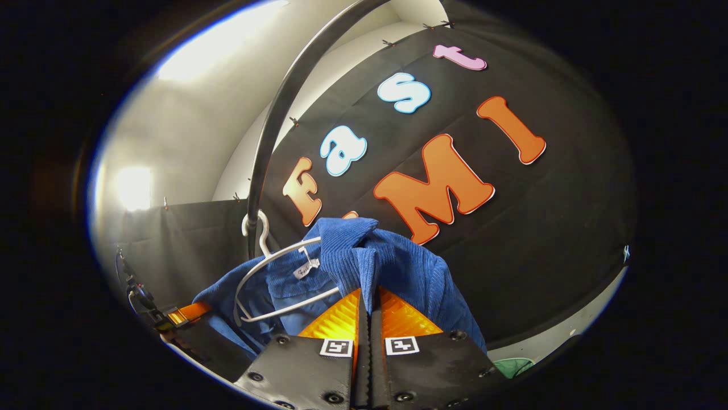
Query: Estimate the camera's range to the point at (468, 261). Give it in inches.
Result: Estimated at 23 inches.
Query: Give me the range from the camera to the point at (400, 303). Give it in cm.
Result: About 11 centimetres.
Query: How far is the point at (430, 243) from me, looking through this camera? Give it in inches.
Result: It's 25 inches away.
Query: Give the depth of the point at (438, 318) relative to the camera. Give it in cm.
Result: That's 14 centimetres.
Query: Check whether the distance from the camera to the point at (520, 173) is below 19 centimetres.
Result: No
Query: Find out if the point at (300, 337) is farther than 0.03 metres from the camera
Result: Yes
